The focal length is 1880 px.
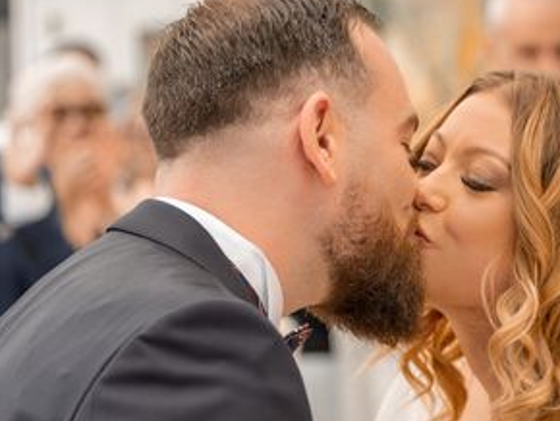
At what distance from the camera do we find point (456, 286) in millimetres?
2339

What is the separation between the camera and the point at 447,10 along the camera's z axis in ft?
23.9

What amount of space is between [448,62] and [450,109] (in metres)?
4.90

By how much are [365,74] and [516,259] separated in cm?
58

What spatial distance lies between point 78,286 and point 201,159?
0.18 metres

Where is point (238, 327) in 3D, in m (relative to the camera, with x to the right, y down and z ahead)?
(-0.03, 0.10, 1.57)

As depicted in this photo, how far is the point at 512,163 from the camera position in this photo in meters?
2.32

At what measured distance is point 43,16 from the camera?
9733mm

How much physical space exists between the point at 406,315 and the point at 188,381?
46cm

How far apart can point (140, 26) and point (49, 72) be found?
4.40 m

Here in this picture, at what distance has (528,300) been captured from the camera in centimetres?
227

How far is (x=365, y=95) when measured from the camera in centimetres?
182

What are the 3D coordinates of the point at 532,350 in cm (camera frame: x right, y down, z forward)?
(31, 17, 227)

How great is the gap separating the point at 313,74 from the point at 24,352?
38cm

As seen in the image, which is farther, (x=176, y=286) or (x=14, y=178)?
(x=14, y=178)

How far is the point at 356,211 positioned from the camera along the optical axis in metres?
1.83

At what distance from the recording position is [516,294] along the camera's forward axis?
7.60 ft

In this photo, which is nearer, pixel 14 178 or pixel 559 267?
pixel 559 267

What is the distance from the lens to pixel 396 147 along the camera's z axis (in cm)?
187

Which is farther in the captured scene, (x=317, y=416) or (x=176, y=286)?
(x=317, y=416)

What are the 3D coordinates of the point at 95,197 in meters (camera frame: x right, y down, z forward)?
(-0.44, -0.03, 4.54)

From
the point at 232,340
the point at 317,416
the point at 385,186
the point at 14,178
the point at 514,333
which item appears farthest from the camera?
the point at 317,416

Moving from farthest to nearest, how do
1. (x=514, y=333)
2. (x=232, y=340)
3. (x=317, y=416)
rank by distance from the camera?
1. (x=317, y=416)
2. (x=514, y=333)
3. (x=232, y=340)
